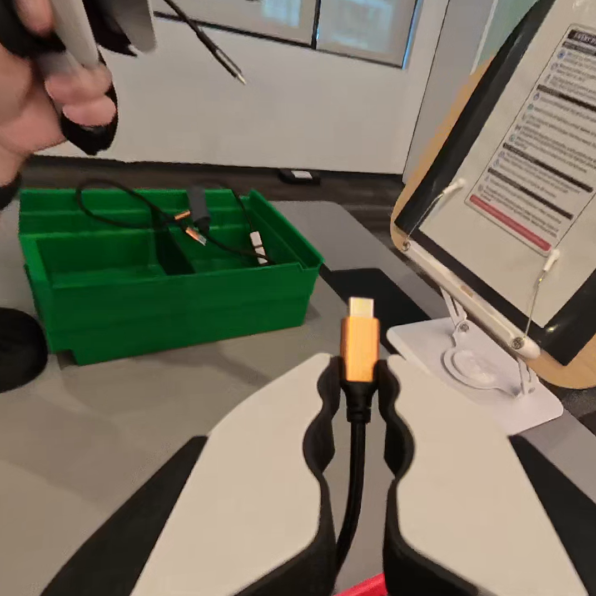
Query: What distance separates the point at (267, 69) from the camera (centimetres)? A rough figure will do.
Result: 308 centimetres
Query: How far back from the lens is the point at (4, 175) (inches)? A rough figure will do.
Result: 15 inches
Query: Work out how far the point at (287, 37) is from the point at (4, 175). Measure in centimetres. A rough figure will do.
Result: 307 centimetres
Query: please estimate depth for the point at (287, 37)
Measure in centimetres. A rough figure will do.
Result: 311 centimetres
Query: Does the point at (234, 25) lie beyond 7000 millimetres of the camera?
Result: No
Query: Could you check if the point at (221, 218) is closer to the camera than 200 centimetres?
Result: Yes
